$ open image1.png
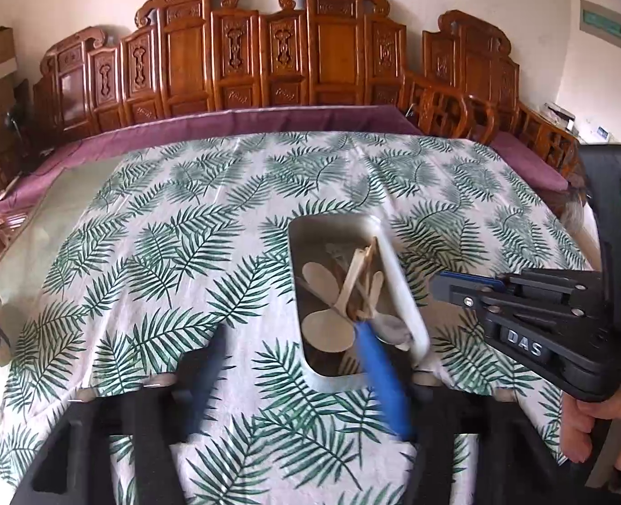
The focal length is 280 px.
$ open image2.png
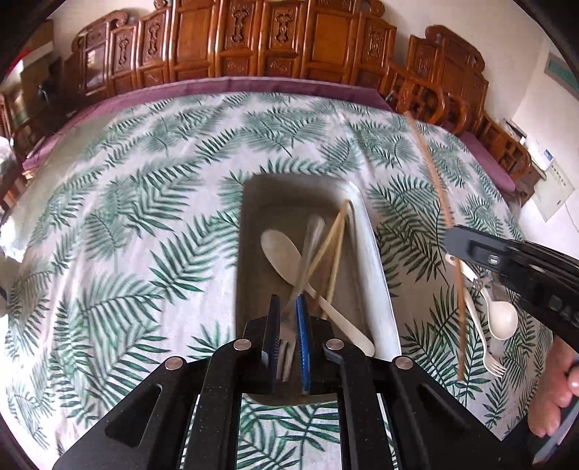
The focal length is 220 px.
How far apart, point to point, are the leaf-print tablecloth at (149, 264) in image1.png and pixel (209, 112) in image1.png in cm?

102 cm

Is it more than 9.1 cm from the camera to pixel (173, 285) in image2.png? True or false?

True

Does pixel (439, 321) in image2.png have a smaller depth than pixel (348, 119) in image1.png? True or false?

True

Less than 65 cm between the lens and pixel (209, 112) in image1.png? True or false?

False

